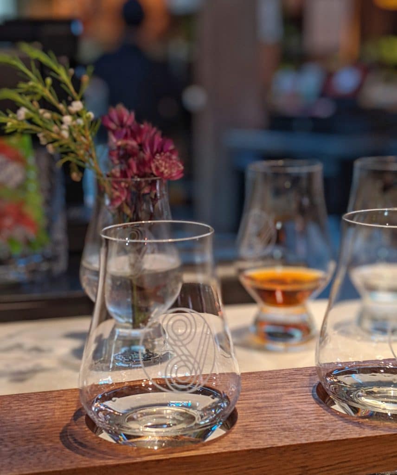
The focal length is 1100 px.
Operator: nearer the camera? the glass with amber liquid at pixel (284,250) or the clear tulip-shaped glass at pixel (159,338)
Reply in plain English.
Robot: The closer one is the clear tulip-shaped glass.
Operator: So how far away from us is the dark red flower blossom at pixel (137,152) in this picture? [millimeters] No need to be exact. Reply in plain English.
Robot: 590 millimetres from the camera.
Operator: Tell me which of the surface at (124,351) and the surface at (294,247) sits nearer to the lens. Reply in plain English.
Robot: It looks like the surface at (124,351) is nearer.
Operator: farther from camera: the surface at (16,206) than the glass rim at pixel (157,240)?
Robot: Yes
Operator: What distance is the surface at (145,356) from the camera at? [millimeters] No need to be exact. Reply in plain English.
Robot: I'd estimate 470 millimetres.
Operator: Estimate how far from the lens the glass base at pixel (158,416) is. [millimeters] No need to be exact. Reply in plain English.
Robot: I'd say 475 millimetres.
